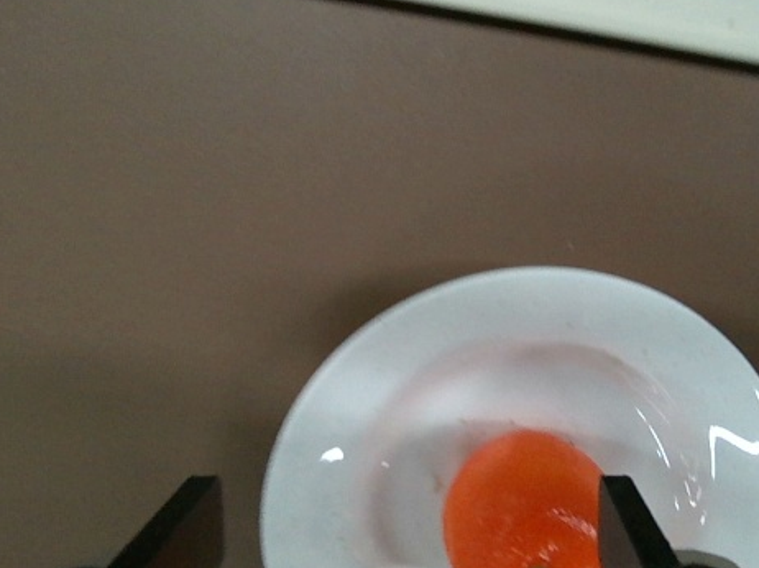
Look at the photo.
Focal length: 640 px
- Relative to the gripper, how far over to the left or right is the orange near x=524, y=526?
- It's 0.037 m right.
